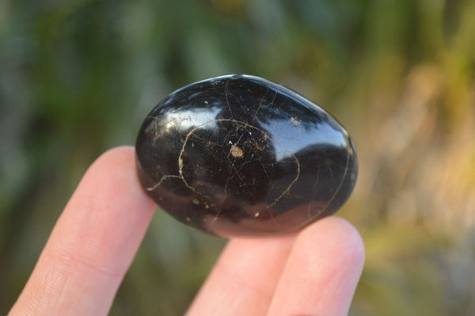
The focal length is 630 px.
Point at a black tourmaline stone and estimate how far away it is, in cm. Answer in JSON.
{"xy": [244, 158], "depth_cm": 14.6}
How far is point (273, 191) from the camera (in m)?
0.15
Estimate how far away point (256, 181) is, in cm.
14.8
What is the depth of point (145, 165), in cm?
15.2
